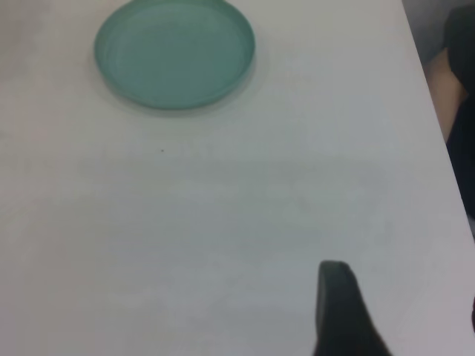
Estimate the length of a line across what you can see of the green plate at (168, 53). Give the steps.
True size ~ 19.9 cm
Opposite edges: (95, 54), (253, 54)
Size in pixels = 253 - 95 = 158 px
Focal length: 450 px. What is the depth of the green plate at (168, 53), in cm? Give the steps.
Distance = focal length * true size / size in pixels = 450 * 19.9 / 158 = 56.7 cm
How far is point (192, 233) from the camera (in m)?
0.466
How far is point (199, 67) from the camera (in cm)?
57.7
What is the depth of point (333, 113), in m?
0.549
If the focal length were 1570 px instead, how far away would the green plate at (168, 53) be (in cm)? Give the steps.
Distance = focal length * true size / size in pixels = 1570 * 19.9 / 158 = 197.7 cm
